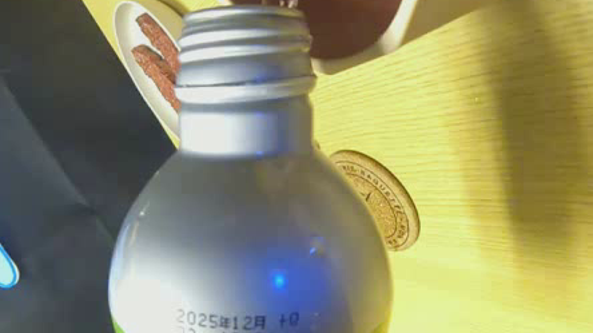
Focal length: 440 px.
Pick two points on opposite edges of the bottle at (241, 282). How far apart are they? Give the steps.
Physical size ≈ 6.1 cm
Edges: (112, 315), (384, 247)
Size in the image = √((384 - 112)² + (315 - 247)²) = 280 px
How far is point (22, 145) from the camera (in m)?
0.653
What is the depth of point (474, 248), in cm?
29.8
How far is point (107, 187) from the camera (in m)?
0.708
